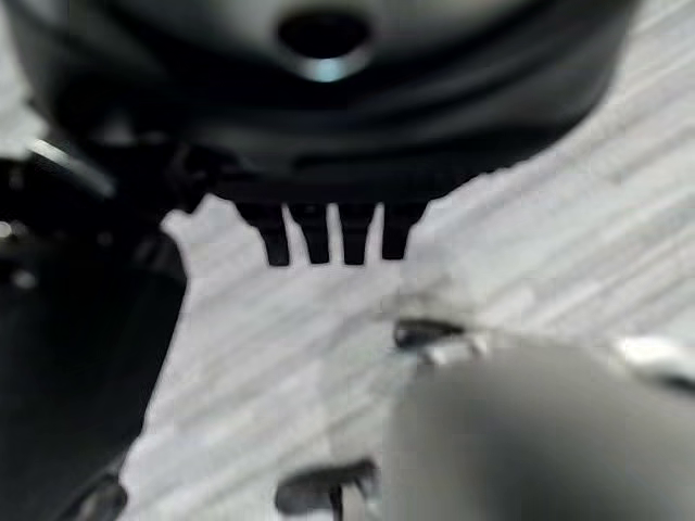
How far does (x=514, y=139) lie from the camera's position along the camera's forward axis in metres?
0.062

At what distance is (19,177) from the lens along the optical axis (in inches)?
2.83

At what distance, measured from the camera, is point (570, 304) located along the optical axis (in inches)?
22.06

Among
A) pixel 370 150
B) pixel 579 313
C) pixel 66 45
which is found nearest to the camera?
pixel 66 45

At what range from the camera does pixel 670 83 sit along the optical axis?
0.555 m

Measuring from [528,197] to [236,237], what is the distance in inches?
21.00

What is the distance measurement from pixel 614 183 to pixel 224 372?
76.8 centimetres

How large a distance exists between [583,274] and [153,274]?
2.189 ft

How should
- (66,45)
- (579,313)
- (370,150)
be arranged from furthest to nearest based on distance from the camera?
(579,313), (370,150), (66,45)

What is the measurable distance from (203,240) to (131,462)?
0.451 meters

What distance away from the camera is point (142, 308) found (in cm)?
6.1

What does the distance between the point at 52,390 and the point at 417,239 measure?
0.559 metres

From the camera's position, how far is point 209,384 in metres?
0.614

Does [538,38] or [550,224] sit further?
[550,224]

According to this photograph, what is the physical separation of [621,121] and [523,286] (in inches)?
13.10

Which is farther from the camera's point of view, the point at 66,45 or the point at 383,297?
the point at 383,297

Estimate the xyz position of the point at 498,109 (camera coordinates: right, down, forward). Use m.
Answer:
(0.026, -0.028, 0.056)

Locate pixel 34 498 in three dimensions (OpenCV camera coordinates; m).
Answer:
(-0.060, 0.043, 0.061)

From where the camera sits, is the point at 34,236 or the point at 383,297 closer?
the point at 34,236

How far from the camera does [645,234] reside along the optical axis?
554 mm

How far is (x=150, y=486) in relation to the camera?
2.033ft

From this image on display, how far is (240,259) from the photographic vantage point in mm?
617

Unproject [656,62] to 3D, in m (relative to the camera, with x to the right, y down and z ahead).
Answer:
(0.540, -0.366, 0.560)
